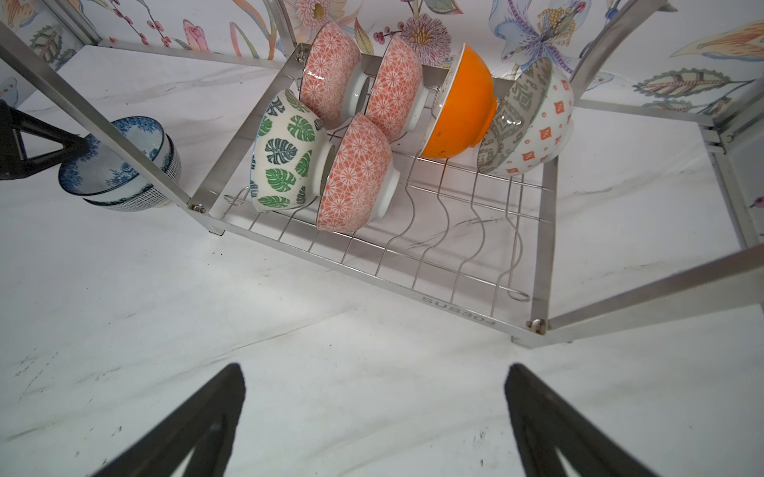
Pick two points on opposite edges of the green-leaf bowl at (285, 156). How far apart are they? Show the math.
Physical span ≈ 9.7 cm
Opposite edges: (273, 209), (307, 108)
Span in pixels = √((307 - 273)² + (209 - 108)²) = 107 px
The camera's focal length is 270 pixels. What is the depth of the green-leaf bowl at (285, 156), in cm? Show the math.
Depth = focal length × physical span / span in pixels = 270 × 9.7 / 107 = 24.5 cm
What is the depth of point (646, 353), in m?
0.26
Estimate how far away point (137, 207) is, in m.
0.33
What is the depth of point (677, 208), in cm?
32.7
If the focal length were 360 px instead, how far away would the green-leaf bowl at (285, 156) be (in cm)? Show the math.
Depth = focal length × physical span / span in pixels = 360 × 9.7 / 107 = 32.6 cm
